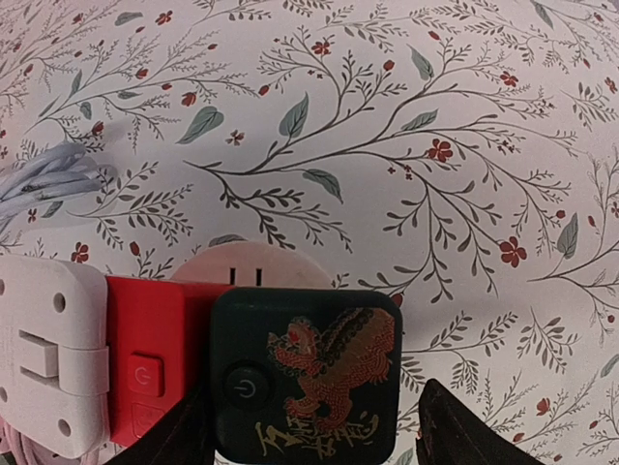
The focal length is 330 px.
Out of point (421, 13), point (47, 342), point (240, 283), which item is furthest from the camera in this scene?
point (421, 13)

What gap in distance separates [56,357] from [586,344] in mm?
276

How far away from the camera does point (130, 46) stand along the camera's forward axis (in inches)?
8.54

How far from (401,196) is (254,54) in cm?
13.9

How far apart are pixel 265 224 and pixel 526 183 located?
0.544 feet

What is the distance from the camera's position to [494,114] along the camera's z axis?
18.9 centimetres

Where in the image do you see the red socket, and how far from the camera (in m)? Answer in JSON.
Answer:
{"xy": [155, 358], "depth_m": 0.079}

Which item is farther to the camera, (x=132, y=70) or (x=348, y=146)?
(x=132, y=70)

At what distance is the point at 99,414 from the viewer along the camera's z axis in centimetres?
7.4

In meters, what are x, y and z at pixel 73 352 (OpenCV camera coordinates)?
(-0.067, 0.034, 0.072)

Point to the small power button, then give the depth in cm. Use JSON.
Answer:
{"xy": [240, 381], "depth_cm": 8.1}

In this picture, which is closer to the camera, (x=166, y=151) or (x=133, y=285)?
(x=133, y=285)

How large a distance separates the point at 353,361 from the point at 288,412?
2.3 cm

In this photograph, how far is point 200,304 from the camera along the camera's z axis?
0.303 ft

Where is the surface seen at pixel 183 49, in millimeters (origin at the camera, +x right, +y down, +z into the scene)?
(-96, -136, 211)

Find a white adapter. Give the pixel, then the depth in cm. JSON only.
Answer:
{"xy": [48, 349], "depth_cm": 7.1}

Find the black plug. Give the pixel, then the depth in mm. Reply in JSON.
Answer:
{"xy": [309, 373], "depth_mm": 80}

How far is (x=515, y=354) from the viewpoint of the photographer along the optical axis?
162 millimetres

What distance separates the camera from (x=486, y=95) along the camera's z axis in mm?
191

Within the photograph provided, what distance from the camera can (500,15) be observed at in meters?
0.205

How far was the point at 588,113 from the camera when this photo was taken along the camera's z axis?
0.186m
